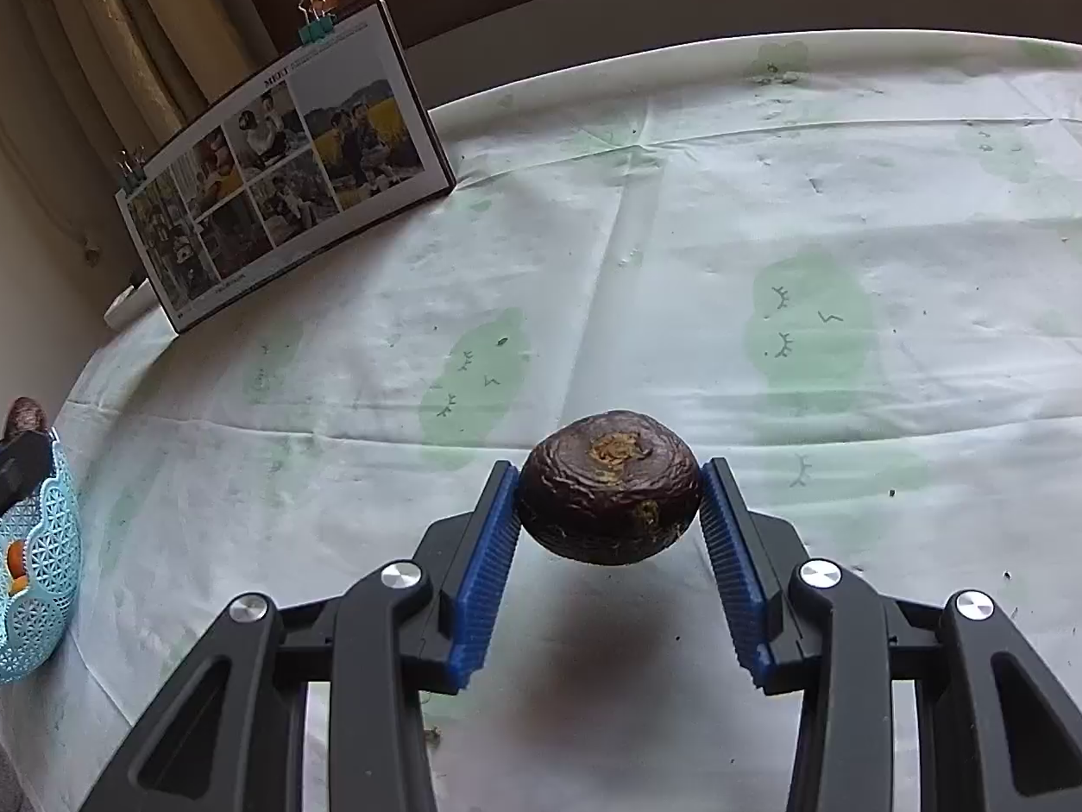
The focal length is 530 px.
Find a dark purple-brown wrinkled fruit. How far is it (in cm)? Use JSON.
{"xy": [607, 491], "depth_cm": 10.2}
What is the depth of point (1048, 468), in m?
0.105
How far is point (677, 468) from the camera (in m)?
0.110
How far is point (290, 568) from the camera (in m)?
0.158
